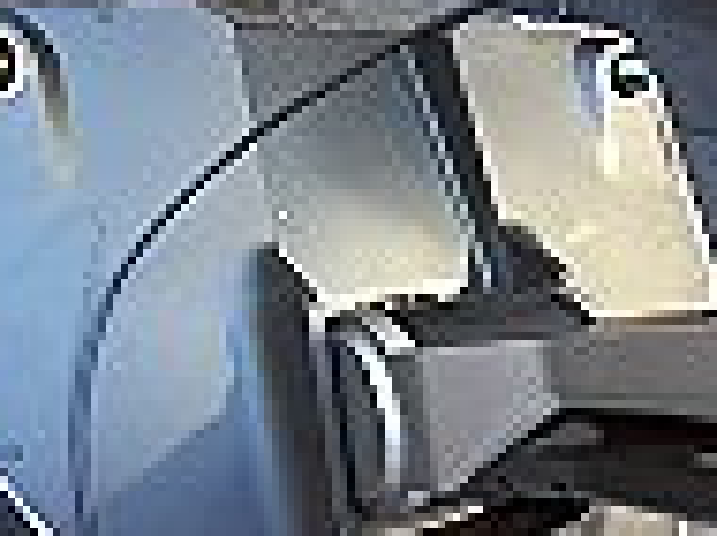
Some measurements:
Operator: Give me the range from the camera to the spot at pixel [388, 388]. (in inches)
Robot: Approximately 14.4 in.
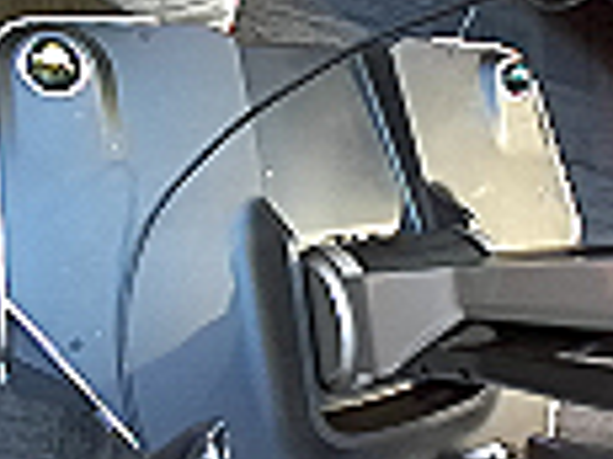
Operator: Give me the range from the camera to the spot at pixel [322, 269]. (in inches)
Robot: Approximately 15.0 in.
